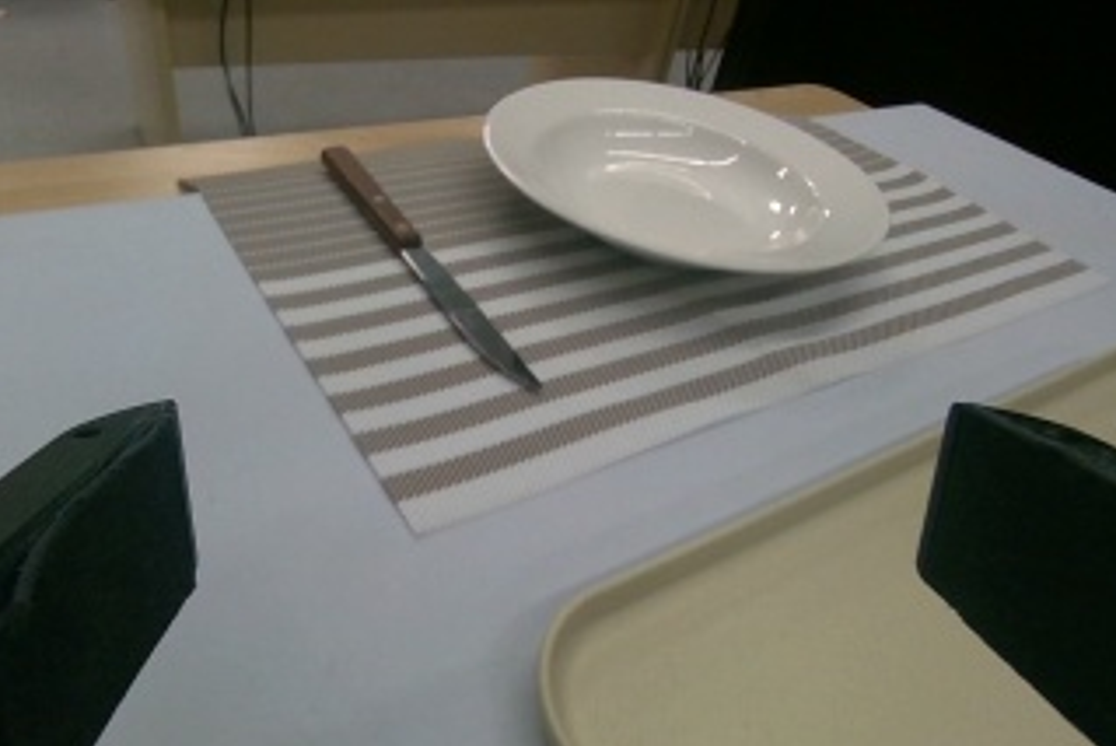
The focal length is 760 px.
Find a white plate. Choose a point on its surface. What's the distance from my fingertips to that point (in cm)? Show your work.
Where the fingertips would meet: pixel (543, 430), depth ≈ 11.2 cm
White plate: pixel (673, 169), depth ≈ 45.1 cm
Ahead = object depth - fingertip depth = 45.1 - 11.2 = 33.9 cm
Right of the fingertips ≈ 10.7 cm
Down from the fingertips ≈ -14.9 cm
Total distance = √(ahead² + right² + down²) = √(33.9² + 10.7² + (-14.9)²) = 38.5 cm
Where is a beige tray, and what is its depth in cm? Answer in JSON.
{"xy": [781, 702], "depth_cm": 21.1}
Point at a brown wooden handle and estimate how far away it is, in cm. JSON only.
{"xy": [397, 229], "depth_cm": 36.0}
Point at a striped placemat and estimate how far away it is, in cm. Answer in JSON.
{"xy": [662, 348], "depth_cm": 33.2}
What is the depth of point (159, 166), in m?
0.44
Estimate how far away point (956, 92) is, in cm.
89.3
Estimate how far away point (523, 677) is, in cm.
21.0
